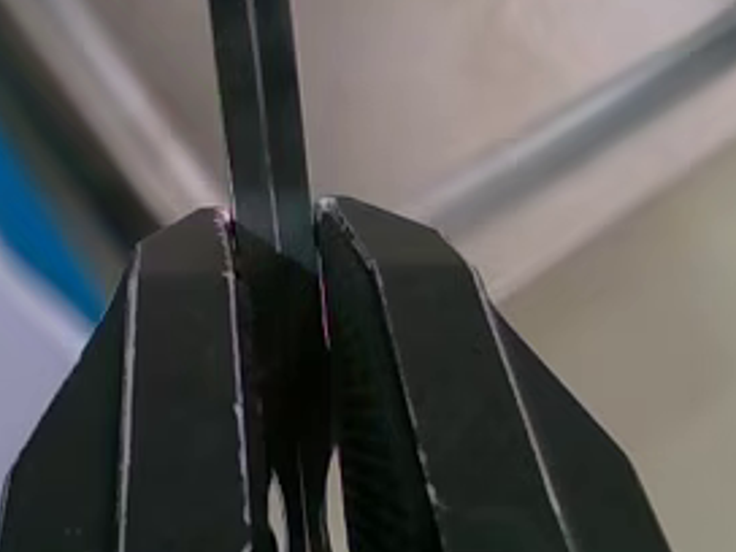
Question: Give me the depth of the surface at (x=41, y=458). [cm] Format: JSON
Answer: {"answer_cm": 6.4}

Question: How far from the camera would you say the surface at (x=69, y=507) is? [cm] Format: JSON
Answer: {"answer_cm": 6.1}

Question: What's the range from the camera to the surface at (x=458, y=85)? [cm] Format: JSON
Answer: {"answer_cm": 24.6}

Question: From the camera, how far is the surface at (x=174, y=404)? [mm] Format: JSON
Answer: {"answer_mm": 66}

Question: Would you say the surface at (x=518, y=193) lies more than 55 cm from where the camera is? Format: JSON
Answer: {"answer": false}

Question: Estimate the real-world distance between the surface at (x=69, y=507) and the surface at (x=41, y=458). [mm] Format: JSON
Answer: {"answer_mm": 4}

